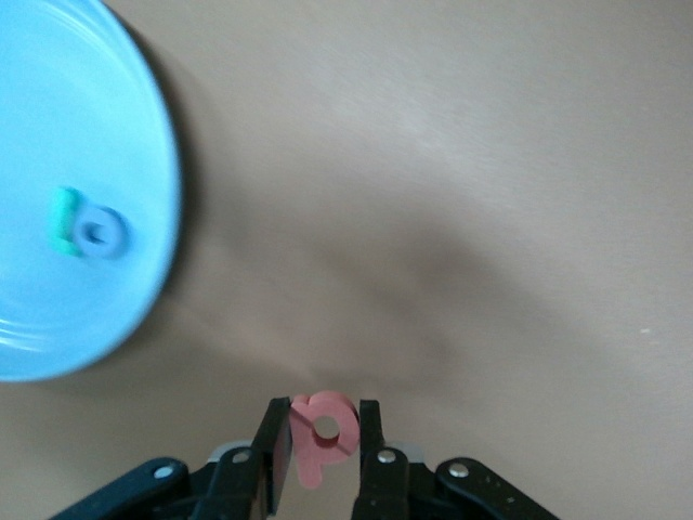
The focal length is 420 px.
[request] The blue plate at [65, 130] is how far from the camera?
[reply] 7.8 inches
[request] For this image, is the camera closer to pixel [115, 496] or not, when compared with pixel [627, 317]?
[reply] Yes
[request] I'd like the distance from the camera to pixel [46, 41].
[reply] 7.5 inches
